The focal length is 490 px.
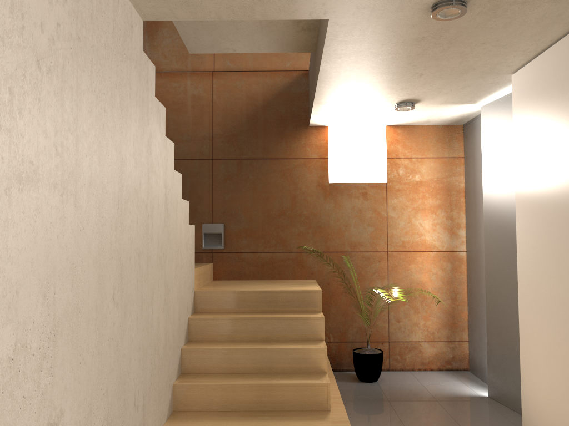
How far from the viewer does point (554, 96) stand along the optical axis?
296 cm

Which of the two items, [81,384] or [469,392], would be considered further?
[469,392]

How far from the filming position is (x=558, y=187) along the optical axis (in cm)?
292

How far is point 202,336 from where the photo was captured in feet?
12.5

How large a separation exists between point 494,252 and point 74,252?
135 inches

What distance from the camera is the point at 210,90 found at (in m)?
5.17

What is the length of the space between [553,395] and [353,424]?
4.42ft

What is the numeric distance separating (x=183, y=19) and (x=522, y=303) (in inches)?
112

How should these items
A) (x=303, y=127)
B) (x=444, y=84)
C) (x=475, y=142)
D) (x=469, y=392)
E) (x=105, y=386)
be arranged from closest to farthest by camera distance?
(x=105, y=386), (x=444, y=84), (x=469, y=392), (x=475, y=142), (x=303, y=127)

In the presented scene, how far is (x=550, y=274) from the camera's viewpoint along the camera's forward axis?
3.02 metres

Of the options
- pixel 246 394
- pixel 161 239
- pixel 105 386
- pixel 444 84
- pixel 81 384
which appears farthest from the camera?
pixel 444 84

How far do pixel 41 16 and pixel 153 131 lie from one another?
1.29 meters

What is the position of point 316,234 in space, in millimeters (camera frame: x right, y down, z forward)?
(329, 226, 5078)

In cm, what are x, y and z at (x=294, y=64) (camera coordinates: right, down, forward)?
(11, -160, 528)

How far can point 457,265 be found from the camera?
5.05 meters

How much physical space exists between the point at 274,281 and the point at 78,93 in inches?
132

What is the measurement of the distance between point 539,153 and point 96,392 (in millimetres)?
2868

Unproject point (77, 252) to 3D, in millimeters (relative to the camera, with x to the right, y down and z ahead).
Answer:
(-760, 144, 1810)

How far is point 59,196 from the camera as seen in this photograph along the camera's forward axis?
1667 millimetres

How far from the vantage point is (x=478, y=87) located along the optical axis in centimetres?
385

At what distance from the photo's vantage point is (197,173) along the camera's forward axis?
5123 mm
